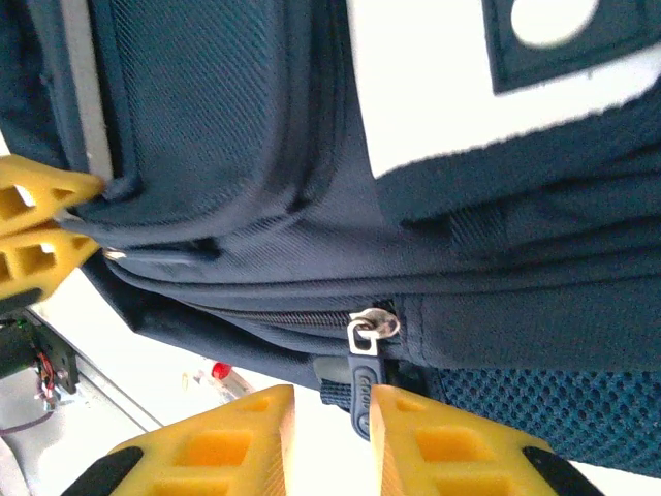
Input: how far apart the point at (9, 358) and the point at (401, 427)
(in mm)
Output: Around 612 mm, point to point.
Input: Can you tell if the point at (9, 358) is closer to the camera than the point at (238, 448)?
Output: Nope.
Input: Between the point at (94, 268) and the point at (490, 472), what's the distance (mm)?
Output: I'd say 185 mm.
